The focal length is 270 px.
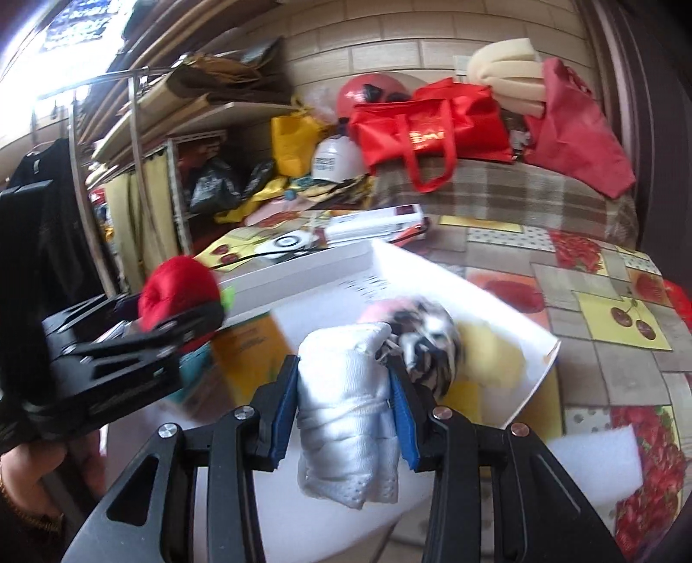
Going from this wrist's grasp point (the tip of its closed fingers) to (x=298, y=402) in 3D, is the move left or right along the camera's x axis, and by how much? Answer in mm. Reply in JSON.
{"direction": "left", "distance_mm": 20}

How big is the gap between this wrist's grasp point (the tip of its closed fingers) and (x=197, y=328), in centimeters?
8.6

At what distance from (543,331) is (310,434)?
17.4cm

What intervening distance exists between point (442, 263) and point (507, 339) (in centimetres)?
18.5

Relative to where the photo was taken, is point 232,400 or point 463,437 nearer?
point 463,437

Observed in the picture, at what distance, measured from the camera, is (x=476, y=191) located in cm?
54.0

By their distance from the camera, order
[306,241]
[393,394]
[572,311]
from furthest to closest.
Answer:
[306,241]
[572,311]
[393,394]

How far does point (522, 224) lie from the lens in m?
0.512

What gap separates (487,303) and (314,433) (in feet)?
0.573

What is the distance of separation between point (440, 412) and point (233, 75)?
1.067 meters

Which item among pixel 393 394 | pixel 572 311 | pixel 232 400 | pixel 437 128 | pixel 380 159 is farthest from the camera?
pixel 380 159

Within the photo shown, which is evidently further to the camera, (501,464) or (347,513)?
(347,513)

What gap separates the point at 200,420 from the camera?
0.518 feet

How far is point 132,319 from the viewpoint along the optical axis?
0.150 metres

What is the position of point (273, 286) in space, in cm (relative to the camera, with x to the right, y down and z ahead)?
(-7.6, -0.8, 28.4)

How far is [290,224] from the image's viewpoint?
0.538 m

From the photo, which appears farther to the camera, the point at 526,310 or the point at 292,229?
the point at 292,229

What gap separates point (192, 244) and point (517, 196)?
43.96 inches

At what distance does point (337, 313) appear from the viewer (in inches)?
10.35

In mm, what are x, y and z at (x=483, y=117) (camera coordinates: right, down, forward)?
(319, -402, 451)

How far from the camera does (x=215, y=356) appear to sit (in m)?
0.167

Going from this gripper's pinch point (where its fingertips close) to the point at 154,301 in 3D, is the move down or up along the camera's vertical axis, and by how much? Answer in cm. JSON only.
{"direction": "up", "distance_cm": 3.1}

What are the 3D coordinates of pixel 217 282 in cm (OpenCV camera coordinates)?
(-8.3, -0.7, 16.2)

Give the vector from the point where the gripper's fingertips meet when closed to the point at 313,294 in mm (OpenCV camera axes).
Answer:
(-35, -36, 166)

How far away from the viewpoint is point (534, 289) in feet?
0.881

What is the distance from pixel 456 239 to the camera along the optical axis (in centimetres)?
40.0

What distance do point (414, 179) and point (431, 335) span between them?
52.6 cm
